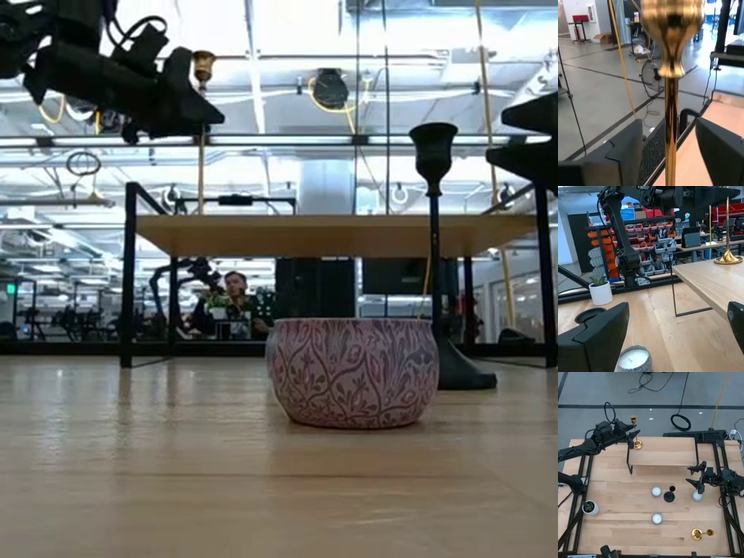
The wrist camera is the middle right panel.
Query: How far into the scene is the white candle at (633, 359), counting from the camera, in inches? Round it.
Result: ~12 in
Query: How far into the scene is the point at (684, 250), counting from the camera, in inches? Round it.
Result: ~85 in
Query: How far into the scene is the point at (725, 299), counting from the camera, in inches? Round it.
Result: ~8 in
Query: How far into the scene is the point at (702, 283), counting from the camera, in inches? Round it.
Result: ~11 in
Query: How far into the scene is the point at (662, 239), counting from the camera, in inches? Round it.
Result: ~87 in
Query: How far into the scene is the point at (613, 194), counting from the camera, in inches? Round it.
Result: ~25 in
